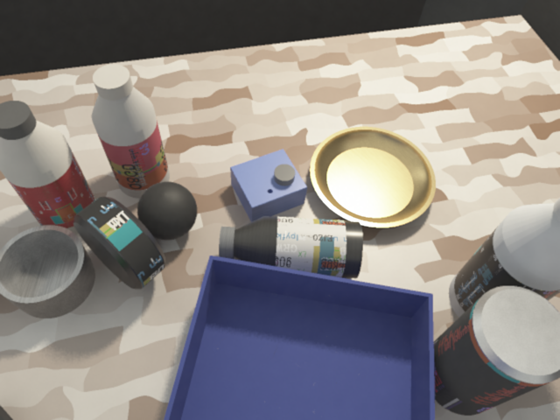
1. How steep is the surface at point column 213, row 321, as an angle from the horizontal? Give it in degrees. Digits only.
0
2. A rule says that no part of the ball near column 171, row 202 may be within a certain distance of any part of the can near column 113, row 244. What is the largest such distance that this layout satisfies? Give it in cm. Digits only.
1
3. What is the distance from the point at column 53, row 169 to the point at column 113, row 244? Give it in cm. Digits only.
8
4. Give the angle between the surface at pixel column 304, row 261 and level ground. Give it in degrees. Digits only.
57
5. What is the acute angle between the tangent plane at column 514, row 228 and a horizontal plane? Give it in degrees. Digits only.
59
